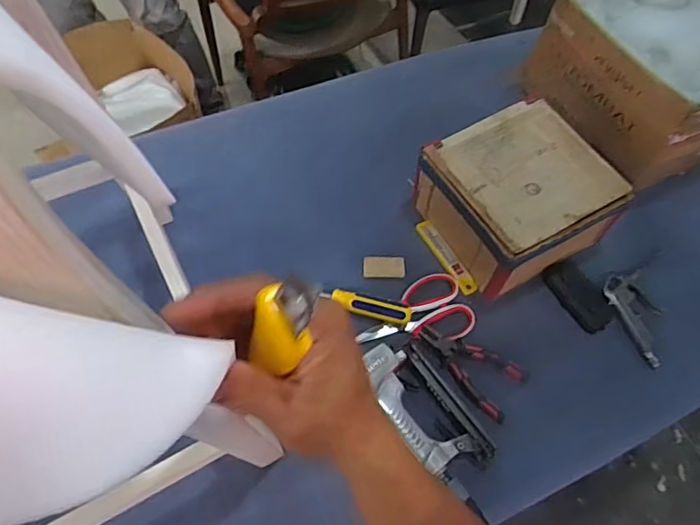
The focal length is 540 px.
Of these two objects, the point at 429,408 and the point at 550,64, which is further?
the point at 550,64

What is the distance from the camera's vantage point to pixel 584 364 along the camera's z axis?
77.3 centimetres

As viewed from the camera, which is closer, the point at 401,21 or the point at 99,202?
the point at 99,202

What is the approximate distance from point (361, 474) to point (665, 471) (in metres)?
1.384

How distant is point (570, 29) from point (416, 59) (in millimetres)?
349

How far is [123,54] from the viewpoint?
154.1 centimetres

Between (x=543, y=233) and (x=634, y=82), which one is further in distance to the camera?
(x=634, y=82)

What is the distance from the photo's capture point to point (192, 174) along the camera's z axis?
88.2 cm

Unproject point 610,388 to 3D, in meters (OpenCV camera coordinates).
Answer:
(0.360, 0.175, 0.749)

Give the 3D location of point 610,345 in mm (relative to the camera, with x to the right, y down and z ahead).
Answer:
(361, 115, 749)

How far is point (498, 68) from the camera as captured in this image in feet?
3.508

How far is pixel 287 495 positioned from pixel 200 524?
105mm

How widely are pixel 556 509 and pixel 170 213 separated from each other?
3.812 ft

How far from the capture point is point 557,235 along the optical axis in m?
0.715

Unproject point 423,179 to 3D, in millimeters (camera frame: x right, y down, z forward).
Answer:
(111, -124, 809)

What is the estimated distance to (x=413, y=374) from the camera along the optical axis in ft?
2.359

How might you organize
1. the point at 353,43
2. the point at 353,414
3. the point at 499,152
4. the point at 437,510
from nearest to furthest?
the point at 353,414 < the point at 437,510 < the point at 499,152 < the point at 353,43

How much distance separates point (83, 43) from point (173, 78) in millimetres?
257

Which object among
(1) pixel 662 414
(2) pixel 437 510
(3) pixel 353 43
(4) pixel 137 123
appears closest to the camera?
(2) pixel 437 510

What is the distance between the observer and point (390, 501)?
31.7 cm

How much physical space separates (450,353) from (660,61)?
0.561 m

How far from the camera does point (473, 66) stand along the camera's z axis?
1094mm

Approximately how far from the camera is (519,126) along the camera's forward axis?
804 millimetres
